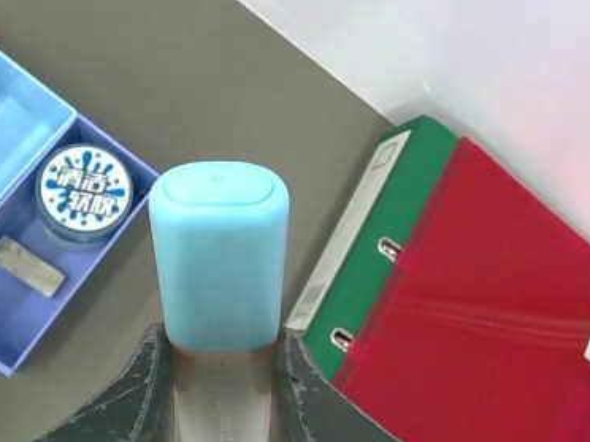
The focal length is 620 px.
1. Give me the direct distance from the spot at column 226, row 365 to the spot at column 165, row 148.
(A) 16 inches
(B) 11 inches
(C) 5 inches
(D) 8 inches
A
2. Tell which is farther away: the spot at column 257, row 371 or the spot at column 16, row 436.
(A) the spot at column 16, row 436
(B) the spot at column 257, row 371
A
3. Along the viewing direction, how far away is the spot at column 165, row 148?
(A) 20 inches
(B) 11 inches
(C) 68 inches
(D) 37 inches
A
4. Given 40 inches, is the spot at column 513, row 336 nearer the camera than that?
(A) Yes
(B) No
A
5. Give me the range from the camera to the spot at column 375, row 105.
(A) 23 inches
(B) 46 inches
A
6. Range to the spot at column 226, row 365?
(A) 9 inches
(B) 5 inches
B
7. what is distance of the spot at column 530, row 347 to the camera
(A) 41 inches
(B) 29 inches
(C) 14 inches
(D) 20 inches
D
